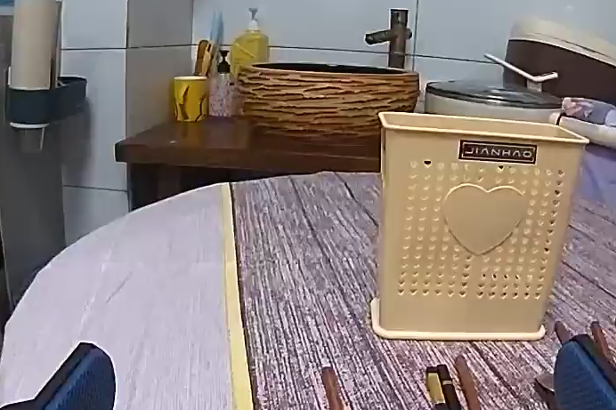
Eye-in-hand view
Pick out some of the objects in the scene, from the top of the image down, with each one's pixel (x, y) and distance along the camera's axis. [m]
1. yellow cup: [189, 92], 1.261 m
2. woven basin: [300, 100], 1.007 m
3. beige plastic utensil holder: [474, 221], 0.361 m

